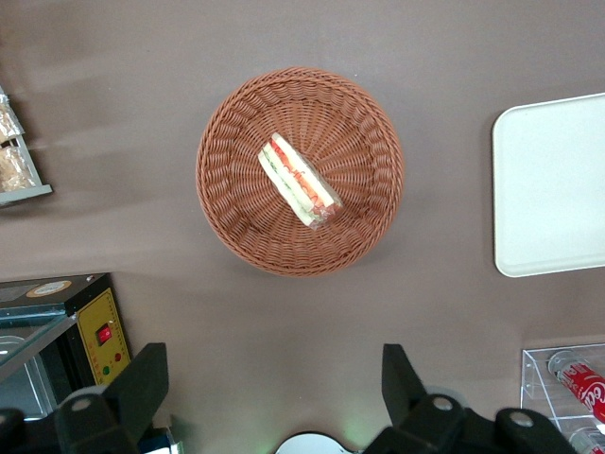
Wider than 1 inch? I mean the sandwich.
=> yes
How far away from the viewer does the sandwich sit?
=> approx. 18.6 inches
